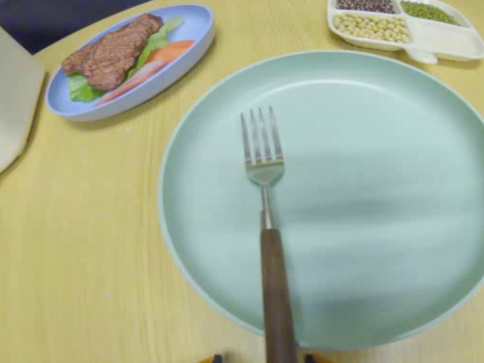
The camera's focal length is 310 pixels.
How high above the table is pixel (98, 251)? 0.0 cm
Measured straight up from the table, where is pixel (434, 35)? 1.8 cm
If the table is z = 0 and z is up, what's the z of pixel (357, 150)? 0.0 cm
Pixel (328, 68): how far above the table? 2.0 cm
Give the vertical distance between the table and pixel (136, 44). 2.9 cm
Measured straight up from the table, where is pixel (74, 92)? 1.9 cm
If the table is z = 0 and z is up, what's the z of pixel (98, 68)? 3.4 cm
